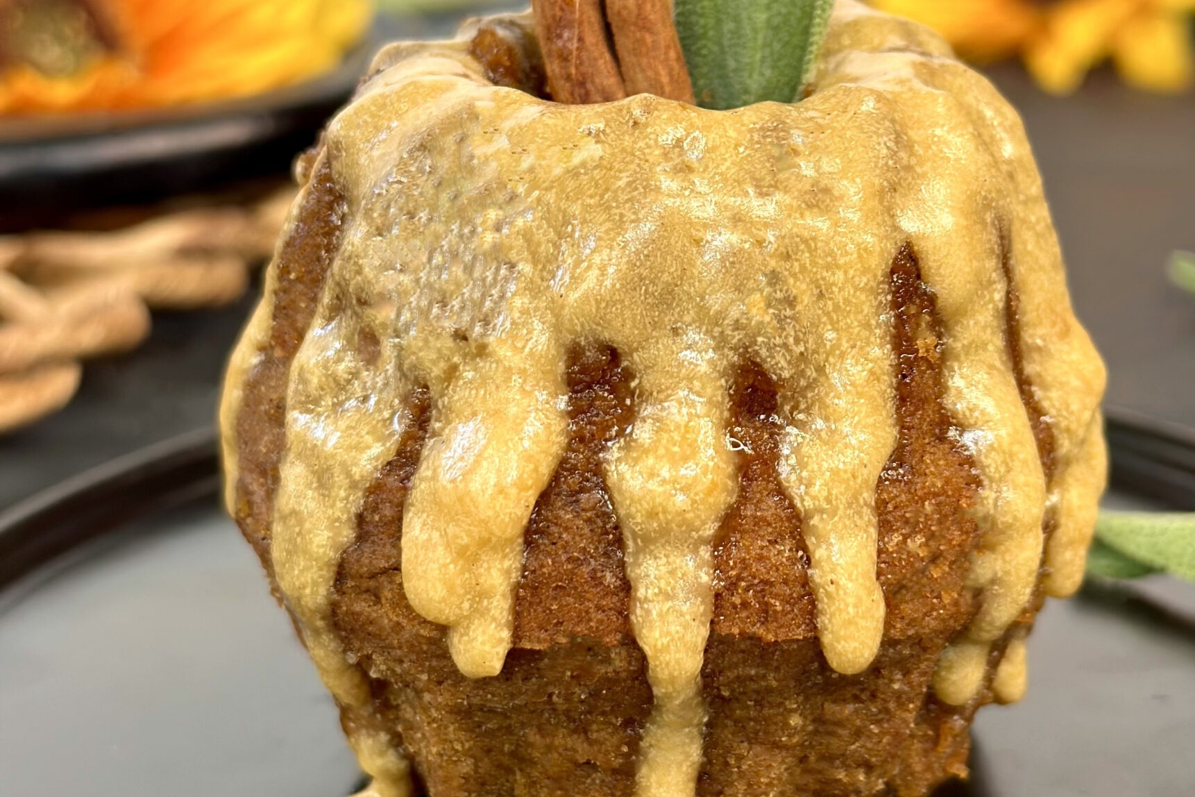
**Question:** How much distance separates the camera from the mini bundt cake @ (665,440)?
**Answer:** About 0.313 metres

